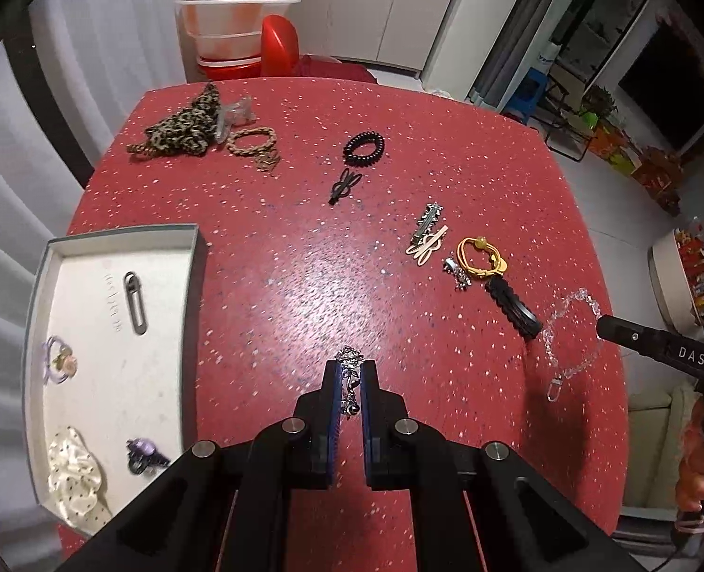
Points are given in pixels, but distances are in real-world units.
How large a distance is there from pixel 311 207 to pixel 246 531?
0.893ft

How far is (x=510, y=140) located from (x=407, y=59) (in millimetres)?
1383

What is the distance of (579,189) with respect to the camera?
137.3 cm

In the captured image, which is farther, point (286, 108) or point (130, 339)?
point (286, 108)

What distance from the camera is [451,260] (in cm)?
27.2

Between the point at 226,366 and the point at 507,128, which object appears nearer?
the point at 226,366

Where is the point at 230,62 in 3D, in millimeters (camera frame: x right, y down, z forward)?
(-440, -822, 764)

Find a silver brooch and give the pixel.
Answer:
[350, 371]

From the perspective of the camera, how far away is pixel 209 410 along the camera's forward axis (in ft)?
0.64

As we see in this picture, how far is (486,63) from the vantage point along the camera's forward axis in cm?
115.4

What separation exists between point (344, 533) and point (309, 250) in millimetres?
251

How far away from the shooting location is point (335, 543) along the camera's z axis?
0.17 meters

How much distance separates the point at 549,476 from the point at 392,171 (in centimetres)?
39.3

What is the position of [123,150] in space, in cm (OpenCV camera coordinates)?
(-31.6, -19.1, 27.8)

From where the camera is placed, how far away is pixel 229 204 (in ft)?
0.88

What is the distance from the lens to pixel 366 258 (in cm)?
26.8

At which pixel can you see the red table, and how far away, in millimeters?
(302, 265), 255 millimeters

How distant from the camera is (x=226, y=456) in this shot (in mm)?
68

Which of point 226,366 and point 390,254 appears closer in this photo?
point 226,366
